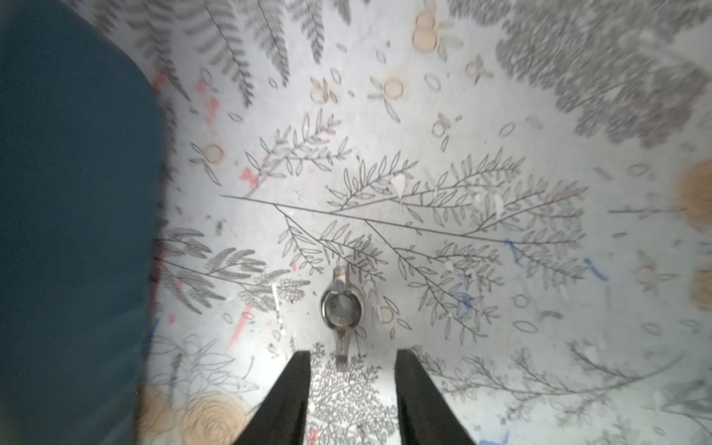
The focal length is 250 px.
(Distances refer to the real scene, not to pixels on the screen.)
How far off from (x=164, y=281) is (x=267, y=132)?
8.3cm

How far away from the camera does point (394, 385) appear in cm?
11.7

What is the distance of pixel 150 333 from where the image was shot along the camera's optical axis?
0.121 metres

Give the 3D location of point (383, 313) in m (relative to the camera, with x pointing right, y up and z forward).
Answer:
(0.014, -0.039, 0.115)

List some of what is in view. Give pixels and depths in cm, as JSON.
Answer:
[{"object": "storage box", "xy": [78, 193], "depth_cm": 7.2}, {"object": "wing nut", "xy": [340, 309], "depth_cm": 11.3}]

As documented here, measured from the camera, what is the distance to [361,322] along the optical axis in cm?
11.6

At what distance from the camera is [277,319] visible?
0.118 metres

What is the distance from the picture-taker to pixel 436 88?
0.111m

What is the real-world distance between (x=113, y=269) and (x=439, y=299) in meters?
0.130

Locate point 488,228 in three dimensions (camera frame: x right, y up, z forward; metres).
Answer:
(0.062, -0.003, 0.113)

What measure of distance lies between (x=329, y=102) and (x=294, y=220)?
5.3cm

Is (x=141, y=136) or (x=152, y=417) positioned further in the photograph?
(x=152, y=417)

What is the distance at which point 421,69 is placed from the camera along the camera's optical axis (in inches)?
4.38

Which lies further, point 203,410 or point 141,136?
point 203,410

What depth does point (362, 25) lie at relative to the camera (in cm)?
11.1

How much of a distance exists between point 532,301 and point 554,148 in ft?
0.211

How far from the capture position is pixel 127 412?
111mm
